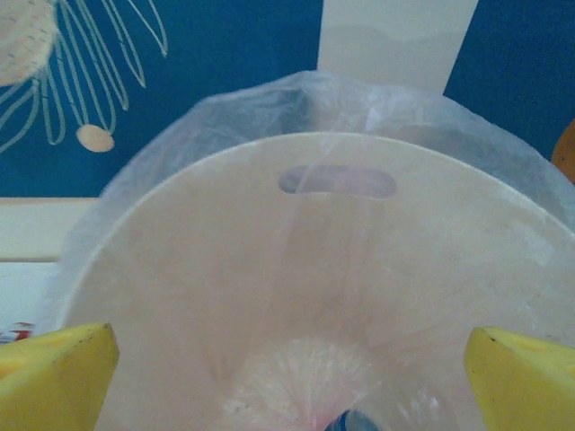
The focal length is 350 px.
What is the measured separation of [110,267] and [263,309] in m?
0.202

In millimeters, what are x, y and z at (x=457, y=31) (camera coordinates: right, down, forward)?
(146, -156, 296)

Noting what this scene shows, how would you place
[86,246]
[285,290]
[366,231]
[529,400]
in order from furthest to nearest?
[285,290] > [366,231] > [86,246] > [529,400]

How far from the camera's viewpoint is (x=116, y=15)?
28.3 centimetres

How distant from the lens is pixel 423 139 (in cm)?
23.2

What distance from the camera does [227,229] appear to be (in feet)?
0.869

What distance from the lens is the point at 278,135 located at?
9.23 inches

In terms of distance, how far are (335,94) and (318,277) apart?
171 millimetres

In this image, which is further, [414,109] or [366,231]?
[366,231]

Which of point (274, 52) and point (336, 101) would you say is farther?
point (274, 52)

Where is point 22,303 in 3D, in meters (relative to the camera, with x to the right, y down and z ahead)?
(-0.357, 0.119, 0.473)

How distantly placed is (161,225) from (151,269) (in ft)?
0.089

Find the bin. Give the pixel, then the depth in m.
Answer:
(180, 269), 0.242 m

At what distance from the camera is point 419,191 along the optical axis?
0.250 m

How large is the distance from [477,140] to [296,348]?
0.954 ft

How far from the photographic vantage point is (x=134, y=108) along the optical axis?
1.131 ft

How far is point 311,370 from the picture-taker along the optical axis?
0.392 metres

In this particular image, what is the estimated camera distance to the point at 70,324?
0.495 ft
